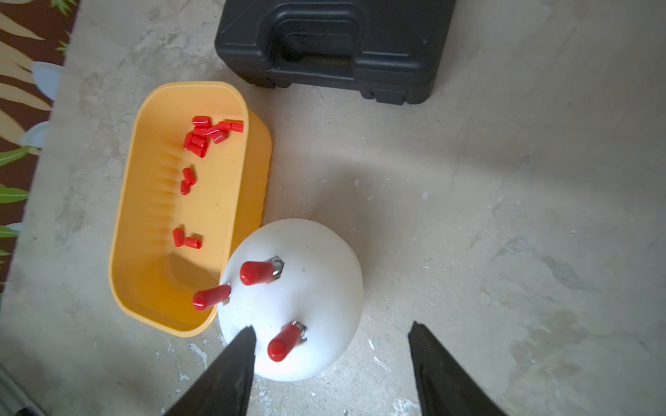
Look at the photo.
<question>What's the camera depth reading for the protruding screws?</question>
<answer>The z-distance from the camera to the protruding screws is 15.2 cm.</answer>
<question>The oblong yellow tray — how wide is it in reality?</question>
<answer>From the image, the width of the oblong yellow tray is estimated at 16.8 cm.</answer>
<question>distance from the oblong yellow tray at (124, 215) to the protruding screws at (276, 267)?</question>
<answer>The actual distance between the oblong yellow tray and the protruding screws is close to 24.4 cm.</answer>
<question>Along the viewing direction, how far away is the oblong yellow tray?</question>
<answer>Along the camera's viewing axis, the oblong yellow tray is 27.5 cm out.</answer>
